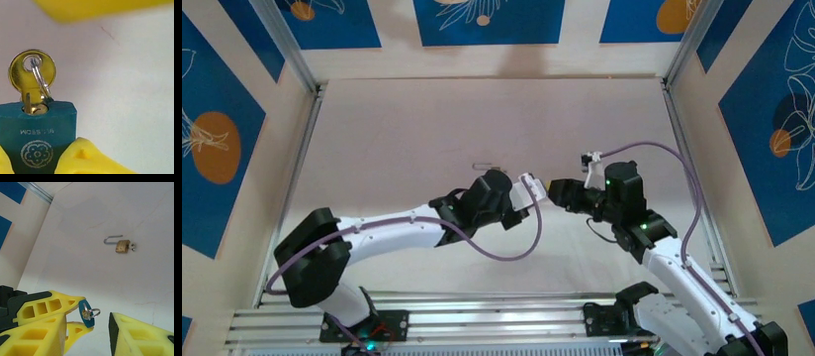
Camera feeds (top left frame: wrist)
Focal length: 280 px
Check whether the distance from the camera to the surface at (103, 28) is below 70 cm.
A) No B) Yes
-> B) Yes
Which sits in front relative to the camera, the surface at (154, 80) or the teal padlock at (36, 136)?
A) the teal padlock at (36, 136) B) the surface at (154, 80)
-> A) the teal padlock at (36, 136)
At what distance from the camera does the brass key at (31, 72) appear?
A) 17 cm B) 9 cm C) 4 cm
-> B) 9 cm
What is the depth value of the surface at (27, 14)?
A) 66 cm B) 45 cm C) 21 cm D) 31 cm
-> D) 31 cm
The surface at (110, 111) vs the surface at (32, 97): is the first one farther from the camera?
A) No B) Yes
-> B) Yes
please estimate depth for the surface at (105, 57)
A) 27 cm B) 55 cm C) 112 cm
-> A) 27 cm
